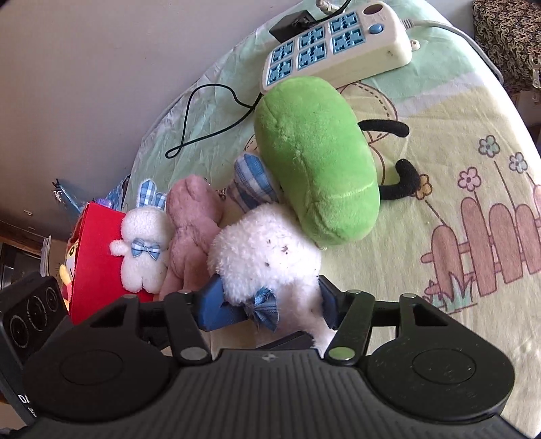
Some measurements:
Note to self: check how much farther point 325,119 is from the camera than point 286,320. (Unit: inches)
0.8 inches
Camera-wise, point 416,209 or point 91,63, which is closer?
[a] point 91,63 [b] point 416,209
b
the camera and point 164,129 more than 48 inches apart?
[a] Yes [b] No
b
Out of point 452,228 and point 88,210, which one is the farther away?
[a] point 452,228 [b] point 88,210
b
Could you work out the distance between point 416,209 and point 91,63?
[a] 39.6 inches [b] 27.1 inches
b
